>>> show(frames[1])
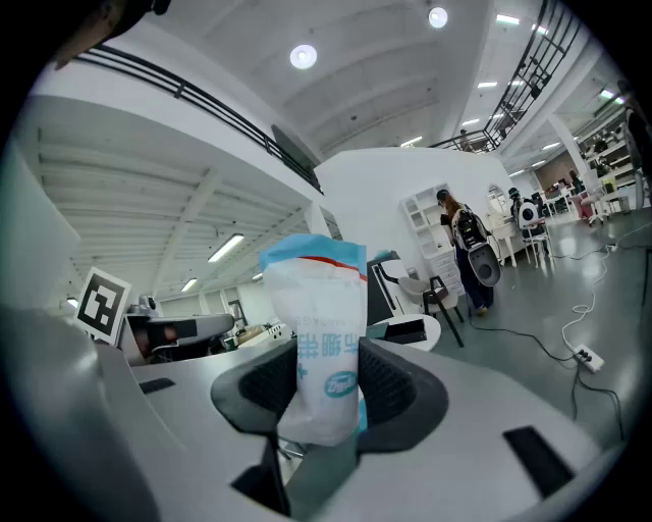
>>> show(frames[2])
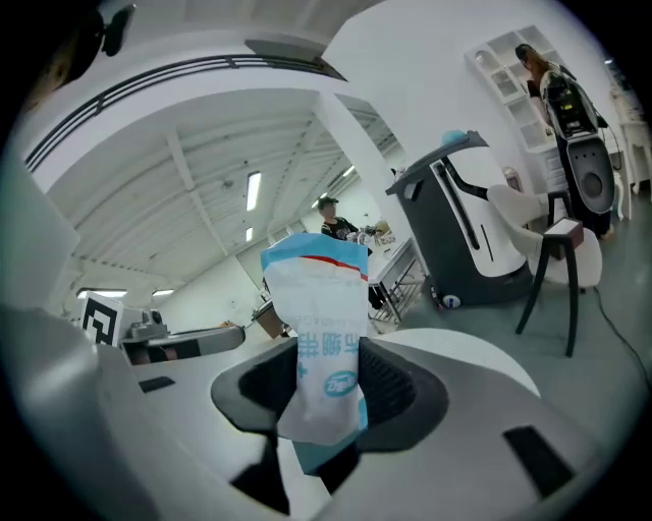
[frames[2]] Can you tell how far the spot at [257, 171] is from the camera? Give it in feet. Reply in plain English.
6.5 ft.
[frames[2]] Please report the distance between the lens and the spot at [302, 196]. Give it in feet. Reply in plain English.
It's roughly 16.6 ft from the lens.
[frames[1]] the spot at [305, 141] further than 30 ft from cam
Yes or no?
No
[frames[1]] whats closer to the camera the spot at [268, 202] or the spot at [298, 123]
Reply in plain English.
The spot at [268, 202], it seems.
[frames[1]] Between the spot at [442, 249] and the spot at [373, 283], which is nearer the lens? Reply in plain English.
Closer: the spot at [373, 283]
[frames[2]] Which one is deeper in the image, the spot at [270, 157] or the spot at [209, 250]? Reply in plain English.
The spot at [209, 250] is further away.
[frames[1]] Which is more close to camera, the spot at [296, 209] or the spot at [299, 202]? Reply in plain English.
The spot at [299, 202].
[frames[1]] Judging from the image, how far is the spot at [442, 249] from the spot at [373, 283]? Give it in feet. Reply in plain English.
Roughly 5.9 ft in a straight line.
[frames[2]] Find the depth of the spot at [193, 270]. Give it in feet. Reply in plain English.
Maybe 11.7 ft.
